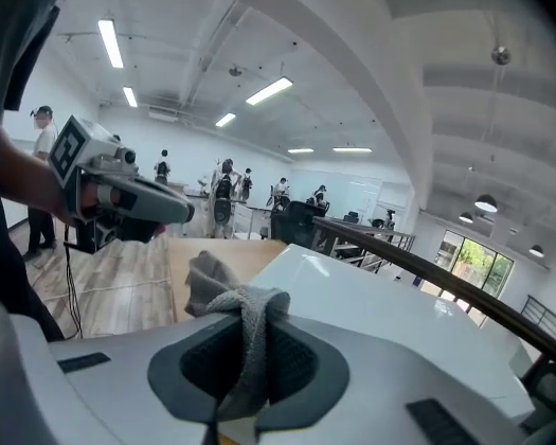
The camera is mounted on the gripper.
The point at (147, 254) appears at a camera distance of 1.68 m.
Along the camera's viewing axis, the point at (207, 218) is 2.65 m out.
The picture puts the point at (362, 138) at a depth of 4.52 m.
